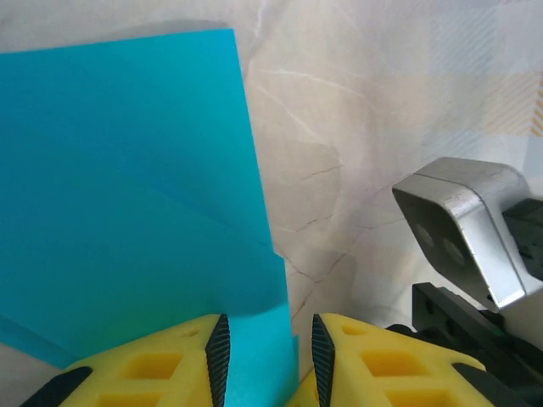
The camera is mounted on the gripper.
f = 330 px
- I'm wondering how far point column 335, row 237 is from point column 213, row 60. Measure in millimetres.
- About 82 millimetres, straight-line.
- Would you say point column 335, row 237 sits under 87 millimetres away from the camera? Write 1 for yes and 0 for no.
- 0
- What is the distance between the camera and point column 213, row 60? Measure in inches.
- Close to 3.0 inches.
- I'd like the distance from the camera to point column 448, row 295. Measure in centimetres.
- Close to 14.9 centimetres.
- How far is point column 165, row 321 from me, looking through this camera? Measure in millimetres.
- About 81 millimetres.
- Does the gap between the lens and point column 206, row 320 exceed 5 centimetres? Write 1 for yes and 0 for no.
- 1
